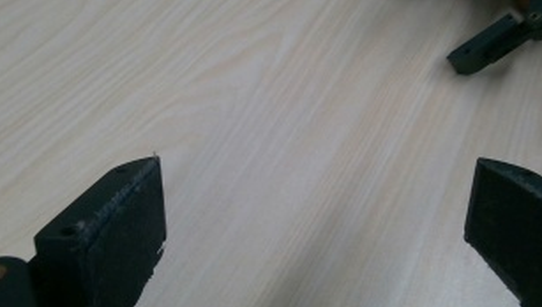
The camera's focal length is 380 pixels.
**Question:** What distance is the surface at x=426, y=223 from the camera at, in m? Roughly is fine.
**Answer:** 0.18 m

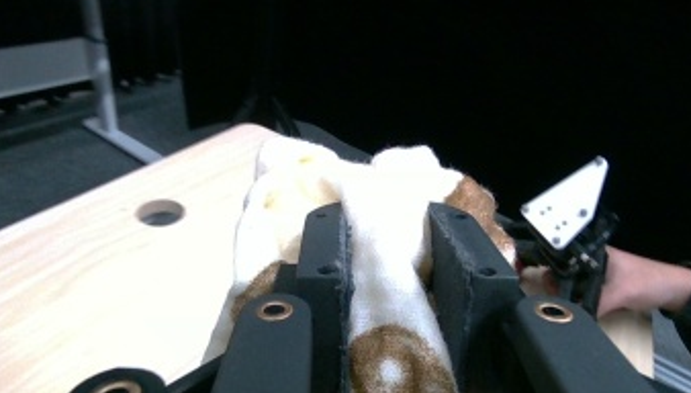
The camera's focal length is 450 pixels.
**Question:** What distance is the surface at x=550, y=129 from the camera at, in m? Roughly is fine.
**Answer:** 0.79 m

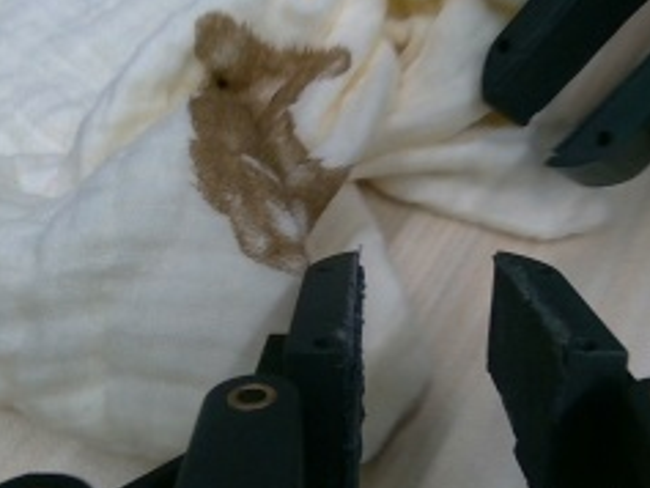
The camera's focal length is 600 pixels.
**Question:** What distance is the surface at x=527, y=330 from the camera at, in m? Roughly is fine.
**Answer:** 0.08 m

